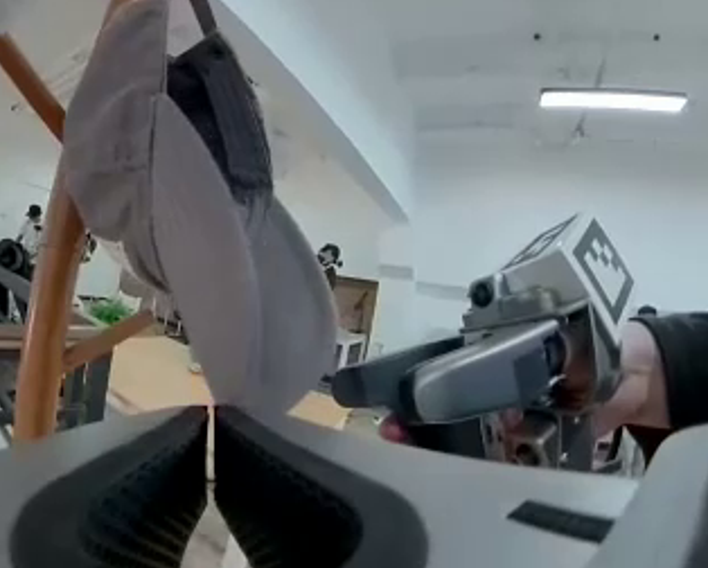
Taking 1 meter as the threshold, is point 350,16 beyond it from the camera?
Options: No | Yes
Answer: Yes
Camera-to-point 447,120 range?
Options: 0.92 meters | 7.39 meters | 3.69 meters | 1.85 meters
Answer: 3.69 meters
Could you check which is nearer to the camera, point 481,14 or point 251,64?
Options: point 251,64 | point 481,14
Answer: point 251,64
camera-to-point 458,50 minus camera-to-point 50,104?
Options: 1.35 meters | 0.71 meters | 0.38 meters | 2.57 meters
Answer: 2.57 meters
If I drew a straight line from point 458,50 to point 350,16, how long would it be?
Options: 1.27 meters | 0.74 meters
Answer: 1.27 meters
